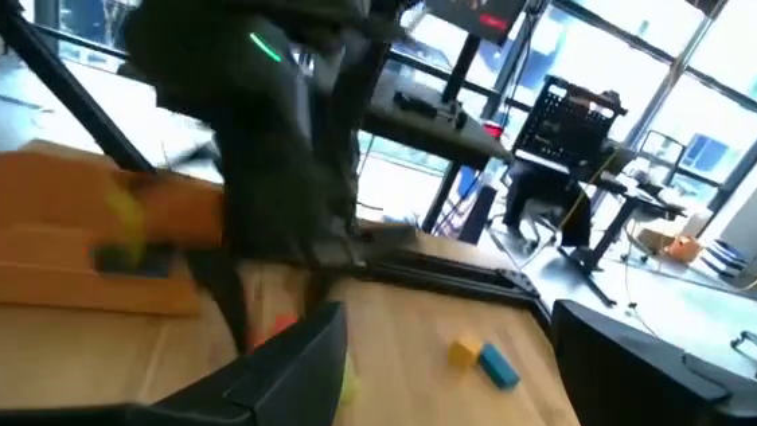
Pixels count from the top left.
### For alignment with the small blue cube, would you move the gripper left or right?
right

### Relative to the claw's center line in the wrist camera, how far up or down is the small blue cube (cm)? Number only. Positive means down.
+26

